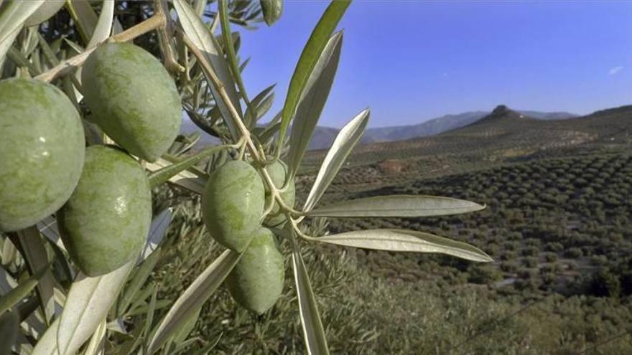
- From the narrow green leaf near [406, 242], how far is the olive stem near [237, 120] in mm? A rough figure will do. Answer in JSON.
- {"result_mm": 58}
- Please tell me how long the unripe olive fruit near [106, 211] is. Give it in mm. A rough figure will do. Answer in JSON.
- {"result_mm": 26}
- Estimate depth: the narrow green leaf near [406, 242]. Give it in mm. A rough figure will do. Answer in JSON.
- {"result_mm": 215}
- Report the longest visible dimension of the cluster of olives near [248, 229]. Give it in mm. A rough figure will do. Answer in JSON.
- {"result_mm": 36}
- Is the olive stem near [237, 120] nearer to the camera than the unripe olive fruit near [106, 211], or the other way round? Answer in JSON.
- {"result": "unripe olive fruit"}
